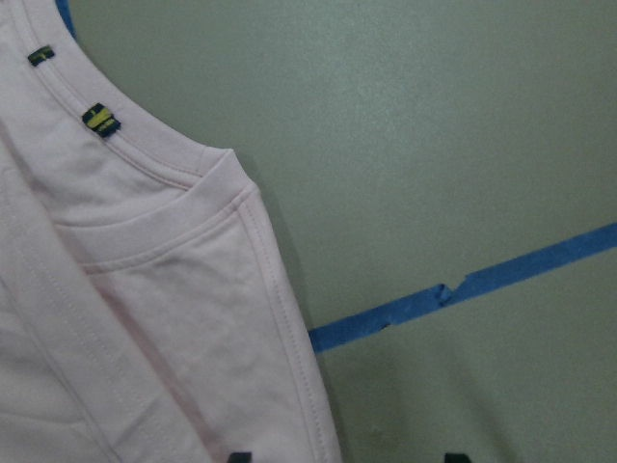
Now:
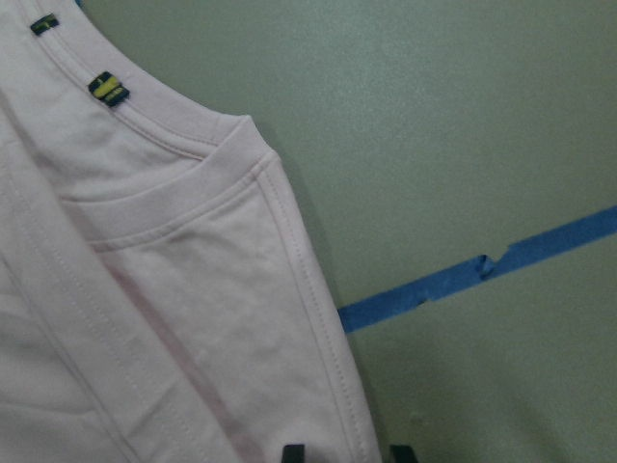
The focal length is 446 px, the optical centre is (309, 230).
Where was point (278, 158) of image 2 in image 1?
[257, 190]
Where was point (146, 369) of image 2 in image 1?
[131, 384]
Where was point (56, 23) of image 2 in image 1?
[52, 54]
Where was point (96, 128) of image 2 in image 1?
[89, 157]
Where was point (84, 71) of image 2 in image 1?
[78, 102]
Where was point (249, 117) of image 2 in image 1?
[231, 150]
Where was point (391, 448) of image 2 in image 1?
[353, 458]
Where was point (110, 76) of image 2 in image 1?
[102, 108]
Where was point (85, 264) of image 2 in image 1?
[77, 286]
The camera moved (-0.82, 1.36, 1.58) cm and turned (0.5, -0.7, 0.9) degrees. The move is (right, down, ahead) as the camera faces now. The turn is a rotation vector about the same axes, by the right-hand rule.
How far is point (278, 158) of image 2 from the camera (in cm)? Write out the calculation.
In image 1: (257, 190)
Lens distortion: small
Without the rotation = (257, 190) rotated by (-0.5, 0.7, -0.9) degrees = (262, 195)
Parallax in y = 195 - 158 = 37 px
Pixels from centre = 195 - 230 = -35 px
Depth = (focal length * move down - pixels from centre * move ahead) / parallax = (446 * 1.36 - (-35) * 1.58) / 37 = (606.56 - (-55.3)) / 37 = 661.86 / 37 = 17.9 cm
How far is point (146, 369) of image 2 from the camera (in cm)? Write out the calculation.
In image 1: (131, 384)
Lens distortion: small
Without the rotation = (131, 384) rotated by (-0.5, 0.7, -0.9) degrees = (139, 390)
Parallax in y = 390 - 369 = 21 px
Pixels from centre = 390 - 230 = 160 px
Depth = (focal length * move down - pixels from centre * move ahead) / parallax = (446 * 1.36 - 160 * 1.58) / 21 = (606.56 - 252.8) / 21 = 353.76 / 21 = 16.8 cm
